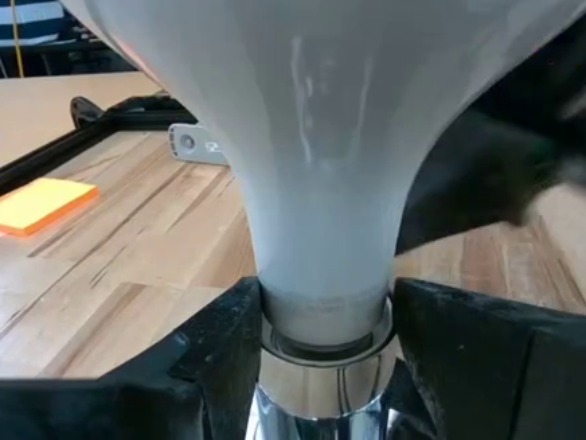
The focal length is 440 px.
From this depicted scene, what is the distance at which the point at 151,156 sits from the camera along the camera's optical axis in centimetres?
44.2

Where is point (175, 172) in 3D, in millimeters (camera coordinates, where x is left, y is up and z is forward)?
(110, 44, 402)

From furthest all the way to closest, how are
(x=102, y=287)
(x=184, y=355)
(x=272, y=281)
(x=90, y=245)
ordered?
(x=90, y=245)
(x=102, y=287)
(x=272, y=281)
(x=184, y=355)

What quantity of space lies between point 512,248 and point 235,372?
0.230 meters

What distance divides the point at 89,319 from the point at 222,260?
3.29 inches

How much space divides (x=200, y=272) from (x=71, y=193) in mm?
178

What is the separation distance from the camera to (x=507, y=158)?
0.499ft

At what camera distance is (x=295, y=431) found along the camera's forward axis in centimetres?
10.4

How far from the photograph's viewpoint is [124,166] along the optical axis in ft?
1.400

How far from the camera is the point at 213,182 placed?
37.7 centimetres

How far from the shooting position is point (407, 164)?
0.076 m

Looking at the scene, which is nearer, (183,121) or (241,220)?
(241,220)

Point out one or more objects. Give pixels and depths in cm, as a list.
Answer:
- shiny metal collar [315,384]: 9.6 cm

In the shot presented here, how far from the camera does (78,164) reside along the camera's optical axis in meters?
0.440

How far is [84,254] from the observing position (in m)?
0.291

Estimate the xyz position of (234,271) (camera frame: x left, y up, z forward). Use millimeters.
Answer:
(36, -31, 263)

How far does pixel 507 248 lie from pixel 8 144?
1.842 ft

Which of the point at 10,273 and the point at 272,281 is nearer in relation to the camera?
the point at 272,281
